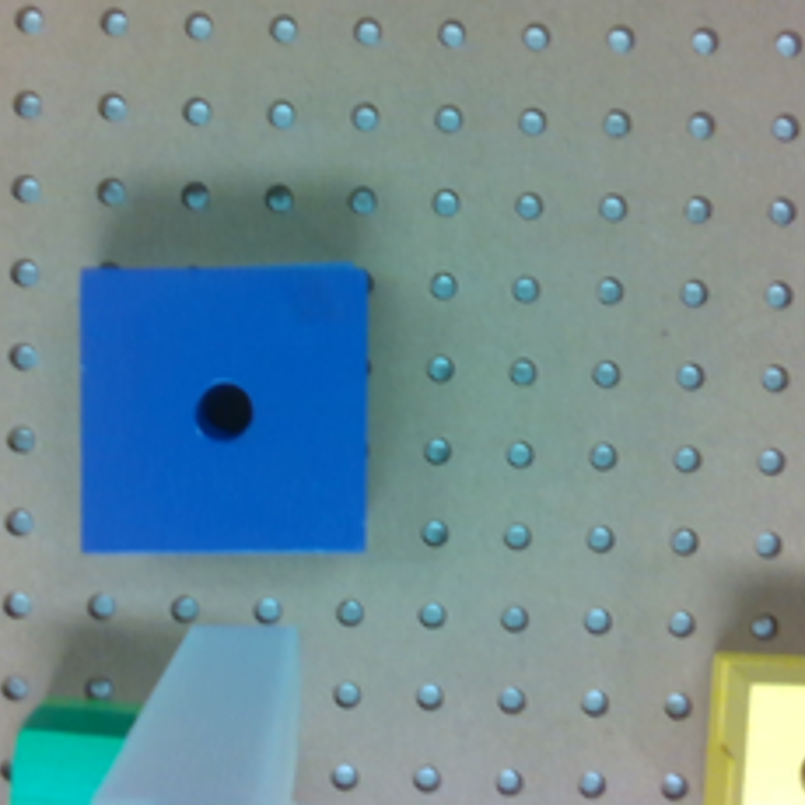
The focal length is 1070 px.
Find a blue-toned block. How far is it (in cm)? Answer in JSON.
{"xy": [225, 376], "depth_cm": 29.9}
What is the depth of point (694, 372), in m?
0.33
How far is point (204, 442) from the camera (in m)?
0.30
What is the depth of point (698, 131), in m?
0.33
